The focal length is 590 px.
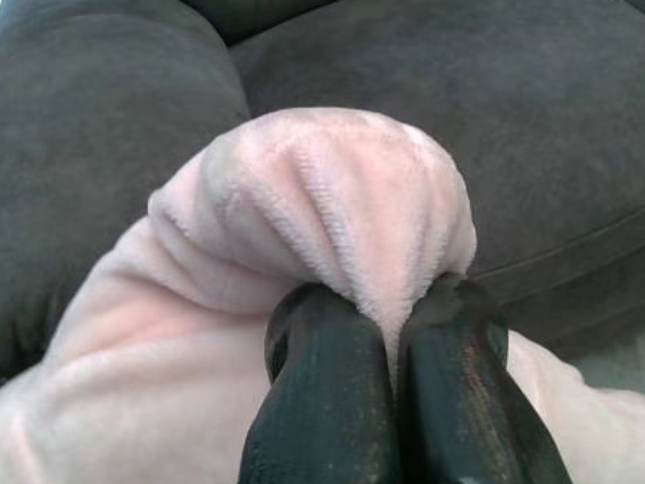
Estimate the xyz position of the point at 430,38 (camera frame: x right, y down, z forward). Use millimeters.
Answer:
(123, -234, 674)

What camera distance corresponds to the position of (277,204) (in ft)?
0.286

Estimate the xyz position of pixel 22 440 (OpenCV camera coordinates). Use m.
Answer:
(-0.064, 0.042, 0.123)

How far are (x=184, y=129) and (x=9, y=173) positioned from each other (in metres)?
0.136

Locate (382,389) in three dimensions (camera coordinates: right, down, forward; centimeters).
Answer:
(0.7, 1.7, 6.6)

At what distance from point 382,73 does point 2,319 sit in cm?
44.6

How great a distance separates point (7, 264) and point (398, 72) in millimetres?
432

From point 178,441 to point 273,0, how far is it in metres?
0.787

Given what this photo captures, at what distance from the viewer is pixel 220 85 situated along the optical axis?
2.016 ft

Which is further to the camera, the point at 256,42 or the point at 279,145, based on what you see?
the point at 256,42

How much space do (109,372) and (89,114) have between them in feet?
1.348

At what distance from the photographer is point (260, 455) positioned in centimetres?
6.1

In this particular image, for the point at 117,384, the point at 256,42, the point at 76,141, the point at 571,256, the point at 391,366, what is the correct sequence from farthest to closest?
1. the point at 256,42
2. the point at 571,256
3. the point at 76,141
4. the point at 117,384
5. the point at 391,366

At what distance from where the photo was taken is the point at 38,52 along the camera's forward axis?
58.1 centimetres

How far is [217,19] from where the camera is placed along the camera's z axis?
0.799 metres

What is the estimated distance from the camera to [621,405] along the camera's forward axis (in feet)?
0.542

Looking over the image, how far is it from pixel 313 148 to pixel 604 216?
519 mm

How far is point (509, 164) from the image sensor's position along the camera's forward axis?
0.539 meters

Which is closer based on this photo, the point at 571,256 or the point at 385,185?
the point at 385,185

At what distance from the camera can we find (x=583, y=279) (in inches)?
22.14

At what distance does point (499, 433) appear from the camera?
59mm

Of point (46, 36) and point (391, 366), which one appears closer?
point (391, 366)

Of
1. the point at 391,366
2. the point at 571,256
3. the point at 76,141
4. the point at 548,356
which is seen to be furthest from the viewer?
the point at 571,256
